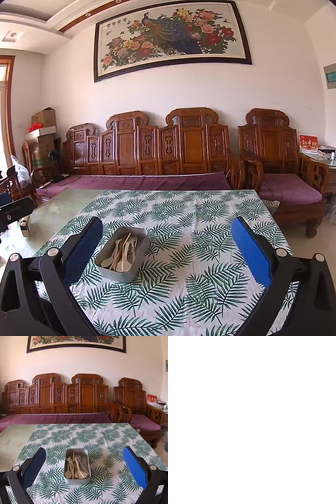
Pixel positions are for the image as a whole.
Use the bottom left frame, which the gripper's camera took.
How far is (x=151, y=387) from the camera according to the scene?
1.575 metres

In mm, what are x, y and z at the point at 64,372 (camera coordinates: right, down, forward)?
(-333, -790, 1450)

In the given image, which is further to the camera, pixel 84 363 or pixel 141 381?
pixel 141 381

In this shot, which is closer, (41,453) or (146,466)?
(146,466)

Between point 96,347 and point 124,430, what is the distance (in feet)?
4.627

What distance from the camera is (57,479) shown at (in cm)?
39.2

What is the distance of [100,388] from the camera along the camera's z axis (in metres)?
1.519

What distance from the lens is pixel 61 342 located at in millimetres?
1212

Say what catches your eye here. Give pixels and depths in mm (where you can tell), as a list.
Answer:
- palm-leaf tablecloth [100,439]: 724 mm
- grey metal tray [68,480]: 352 mm
- glass-topped table [11,439]

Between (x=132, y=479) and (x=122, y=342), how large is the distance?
198.9cm

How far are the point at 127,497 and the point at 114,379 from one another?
1.666m

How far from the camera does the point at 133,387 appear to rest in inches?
60.57

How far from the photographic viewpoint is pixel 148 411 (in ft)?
4.960

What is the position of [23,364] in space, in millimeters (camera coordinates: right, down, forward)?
(-1122, -1033, 1299)

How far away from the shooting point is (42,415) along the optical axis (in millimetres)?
1428

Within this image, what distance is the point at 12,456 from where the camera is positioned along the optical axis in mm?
479

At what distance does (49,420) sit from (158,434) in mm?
1633

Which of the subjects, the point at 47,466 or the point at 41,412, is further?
the point at 41,412
